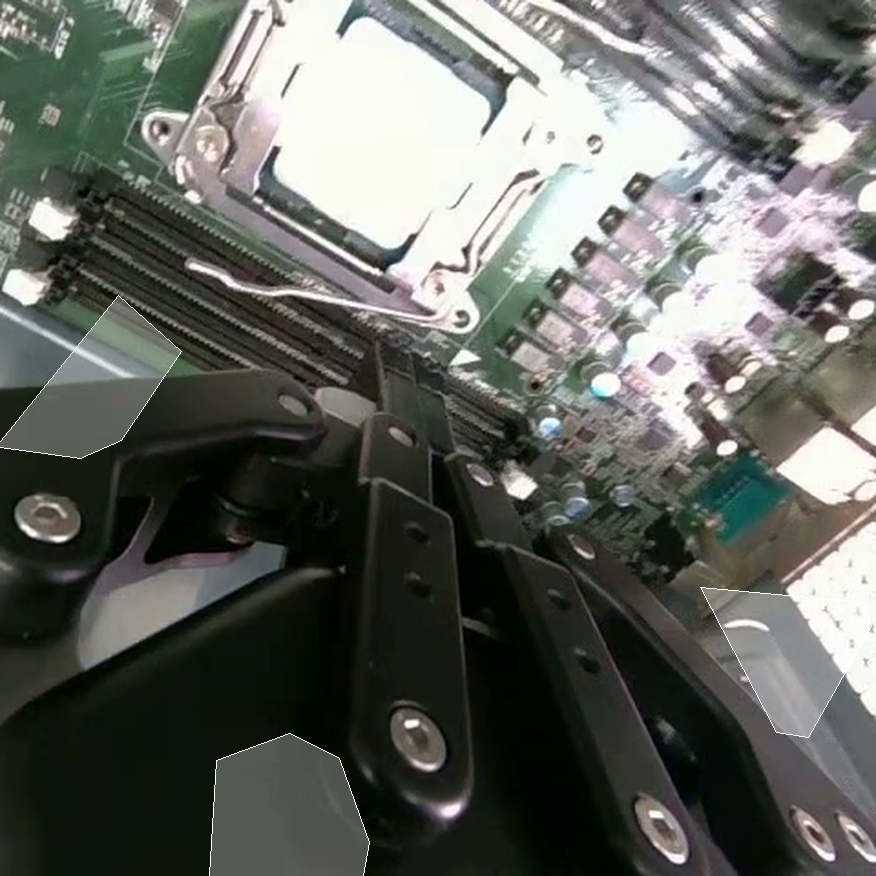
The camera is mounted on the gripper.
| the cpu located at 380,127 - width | 4.4 centimeters |
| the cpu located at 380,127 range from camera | 17.3 centimeters |
